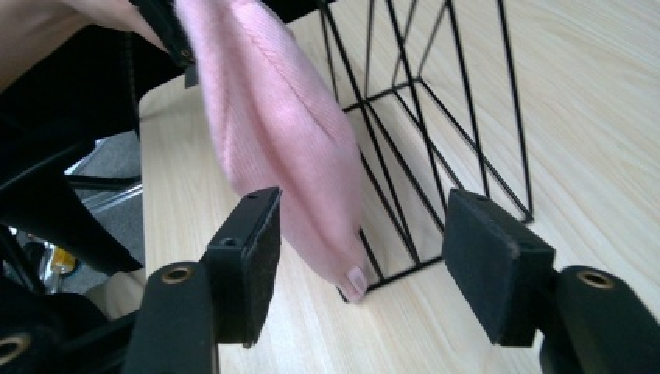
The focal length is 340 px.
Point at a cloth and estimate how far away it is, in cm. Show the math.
Pixel: (285, 142)
Endpoints: (228, 176), (336, 105)
Size in the image = √((336 - 228)² + (176 - 105)²) = 129 px
Real size ≈ 6.4 cm
Depth = focal length · real size / size in the image = 340 · 6.4 / 129 = 16.9 cm
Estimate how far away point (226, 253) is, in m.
0.069
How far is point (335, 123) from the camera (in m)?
0.173
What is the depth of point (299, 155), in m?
0.170
